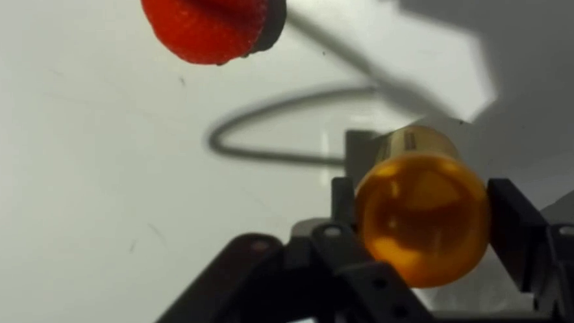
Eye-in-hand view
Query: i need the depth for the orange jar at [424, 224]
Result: 15.8 cm
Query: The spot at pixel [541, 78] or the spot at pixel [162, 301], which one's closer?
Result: the spot at pixel [541, 78]
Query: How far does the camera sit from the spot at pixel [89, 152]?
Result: 24.8 cm
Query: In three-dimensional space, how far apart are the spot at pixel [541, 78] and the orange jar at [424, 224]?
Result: 8.9 cm
